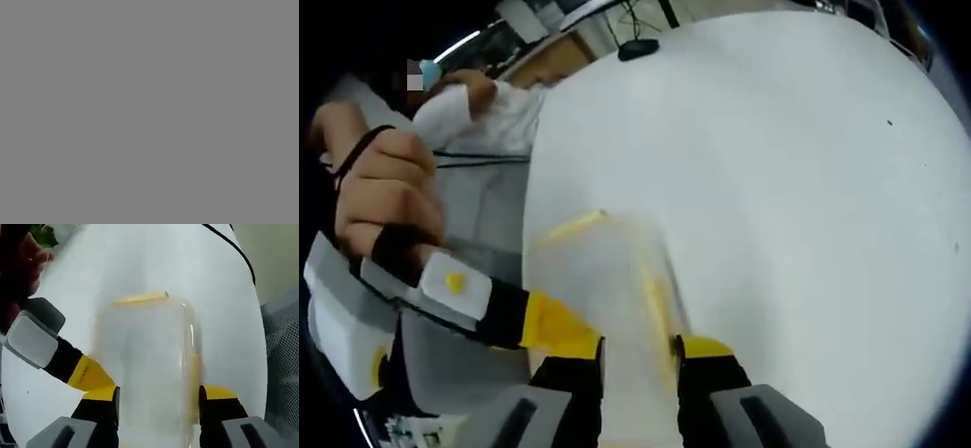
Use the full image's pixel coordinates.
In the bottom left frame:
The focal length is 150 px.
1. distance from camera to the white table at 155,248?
about 24.4 centimetres
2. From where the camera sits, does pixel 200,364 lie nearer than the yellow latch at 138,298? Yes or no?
yes
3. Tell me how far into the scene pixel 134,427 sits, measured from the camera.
about 19.7 centimetres
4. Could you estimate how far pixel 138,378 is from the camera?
about 20.9 centimetres
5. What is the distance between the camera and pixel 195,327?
about 19.2 centimetres
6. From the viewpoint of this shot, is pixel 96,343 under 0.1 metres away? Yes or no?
no
